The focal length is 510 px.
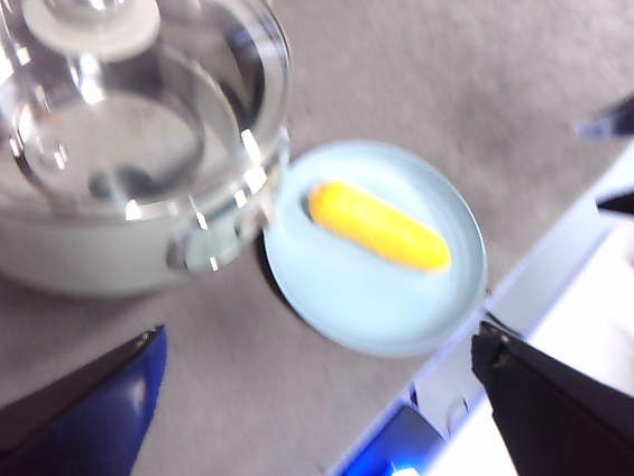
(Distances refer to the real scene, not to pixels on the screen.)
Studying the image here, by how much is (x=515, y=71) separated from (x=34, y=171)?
0.515 m

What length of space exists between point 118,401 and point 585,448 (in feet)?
0.289

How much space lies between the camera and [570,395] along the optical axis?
91 millimetres

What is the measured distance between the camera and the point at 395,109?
532 millimetres

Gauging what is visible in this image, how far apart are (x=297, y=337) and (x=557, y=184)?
33.1 centimetres

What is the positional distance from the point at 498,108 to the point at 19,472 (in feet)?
1.897

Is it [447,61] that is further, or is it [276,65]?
[447,61]

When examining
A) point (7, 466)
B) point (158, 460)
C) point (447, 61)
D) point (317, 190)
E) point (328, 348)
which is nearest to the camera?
point (7, 466)

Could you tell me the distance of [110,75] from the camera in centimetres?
41.2

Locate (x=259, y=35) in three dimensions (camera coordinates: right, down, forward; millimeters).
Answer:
(-40, -144, 362)

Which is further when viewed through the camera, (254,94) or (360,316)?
(360,316)

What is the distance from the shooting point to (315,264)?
428mm

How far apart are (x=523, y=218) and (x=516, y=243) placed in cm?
3.2

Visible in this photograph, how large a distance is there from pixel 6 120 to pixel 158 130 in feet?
0.349

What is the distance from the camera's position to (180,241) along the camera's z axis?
1.004 feet

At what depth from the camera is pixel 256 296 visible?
0.412m

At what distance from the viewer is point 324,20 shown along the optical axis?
563 millimetres

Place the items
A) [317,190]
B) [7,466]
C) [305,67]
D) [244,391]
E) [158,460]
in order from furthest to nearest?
[305,67] → [317,190] → [244,391] → [158,460] → [7,466]

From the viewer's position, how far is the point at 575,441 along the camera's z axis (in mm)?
90

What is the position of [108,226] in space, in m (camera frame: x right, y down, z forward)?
(-0.110, -0.006, 0.271)

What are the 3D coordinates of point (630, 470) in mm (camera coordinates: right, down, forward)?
(47, 35, 77)

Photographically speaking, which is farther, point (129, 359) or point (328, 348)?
point (328, 348)

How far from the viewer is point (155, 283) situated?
1.155 ft
